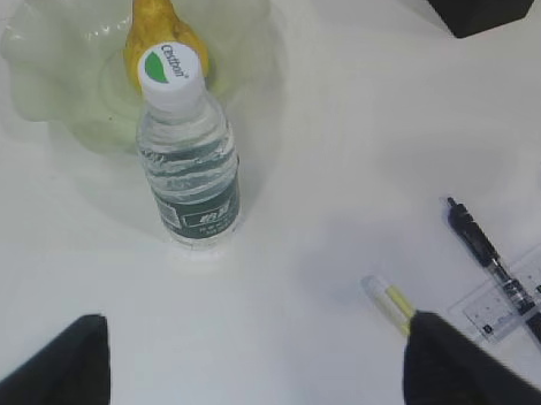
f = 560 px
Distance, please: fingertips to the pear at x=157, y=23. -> around 35.8 centimetres
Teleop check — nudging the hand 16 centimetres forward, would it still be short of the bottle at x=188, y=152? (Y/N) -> Y
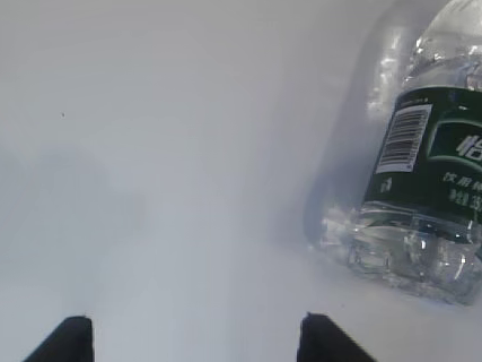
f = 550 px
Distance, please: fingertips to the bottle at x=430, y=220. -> around 14.8 centimetres
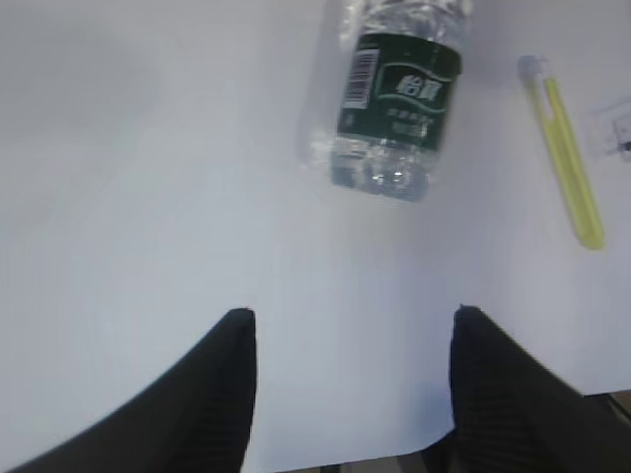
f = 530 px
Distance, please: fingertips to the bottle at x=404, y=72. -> around 18.5 centimetres
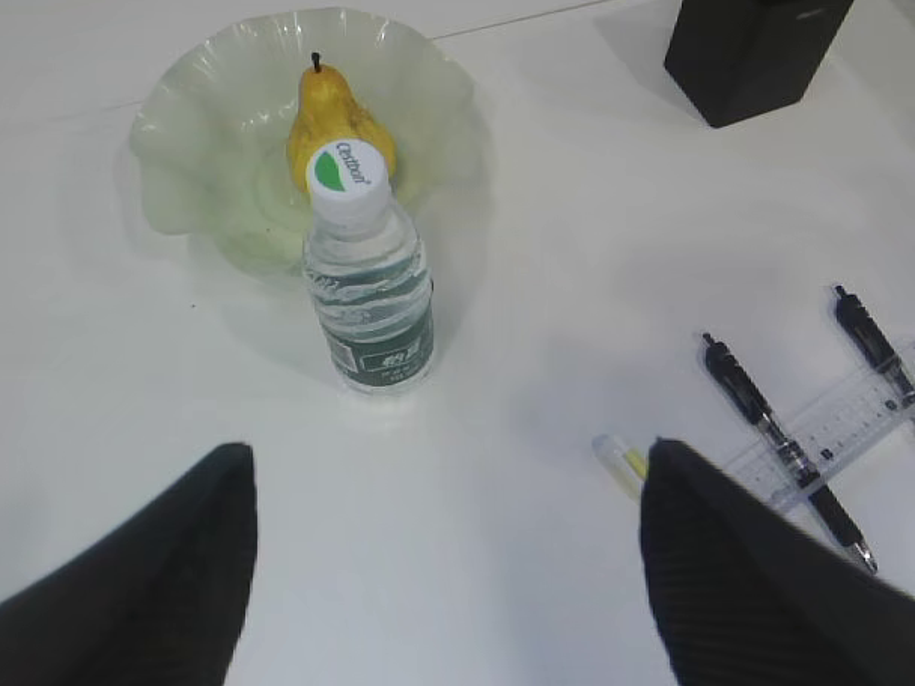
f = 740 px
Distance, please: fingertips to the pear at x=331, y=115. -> around 35.8 centimetres
